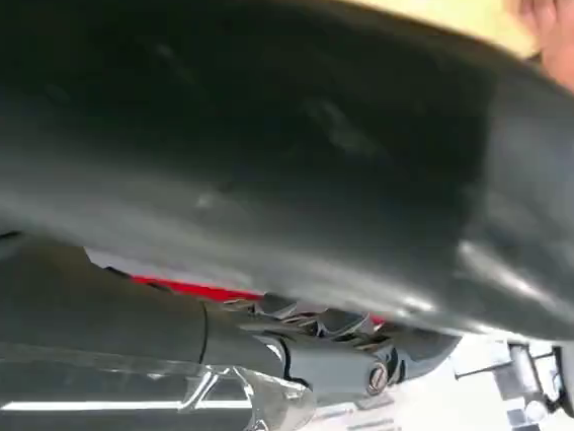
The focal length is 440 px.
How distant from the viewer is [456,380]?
17.292ft

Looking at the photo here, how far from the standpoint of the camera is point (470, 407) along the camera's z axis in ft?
16.835

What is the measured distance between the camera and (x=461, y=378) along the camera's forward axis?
526.2 cm

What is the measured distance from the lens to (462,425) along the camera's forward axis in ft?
16.328

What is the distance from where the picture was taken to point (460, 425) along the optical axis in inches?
195.51

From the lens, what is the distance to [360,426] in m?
4.904

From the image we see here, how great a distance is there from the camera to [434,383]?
508.1 centimetres

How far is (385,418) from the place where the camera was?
188.88 inches

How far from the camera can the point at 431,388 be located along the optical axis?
16.477 feet
